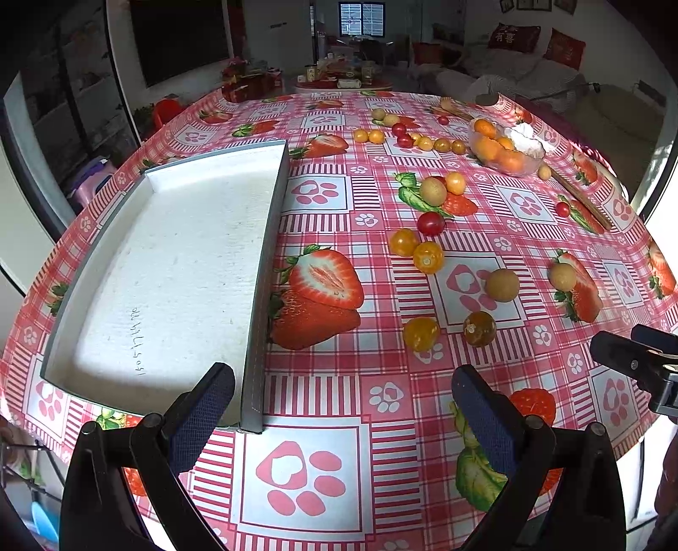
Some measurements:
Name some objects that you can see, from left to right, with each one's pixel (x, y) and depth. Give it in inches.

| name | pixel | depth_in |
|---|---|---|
| red plastic chair | [165, 109] | 51.8 |
| white shallow box | [176, 283] | 7.1 |
| orange fruit | [359, 135] | 12.4 |
| orange fruit | [376, 136] | 12.3 |
| red cherry tomato | [398, 129] | 13.0 |
| red cherry tomato | [404, 141] | 12.1 |
| yellow cherry tomato | [420, 334] | 5.6 |
| yellow cherry tomato | [428, 257] | 6.8 |
| red cherry tomato | [430, 224] | 7.8 |
| orange fruit | [455, 182] | 9.3 |
| orange fruit | [483, 126] | 11.2 |
| orange fruit | [487, 149] | 10.5 |
| clear plastic bowl | [528, 155] | 9.3 |

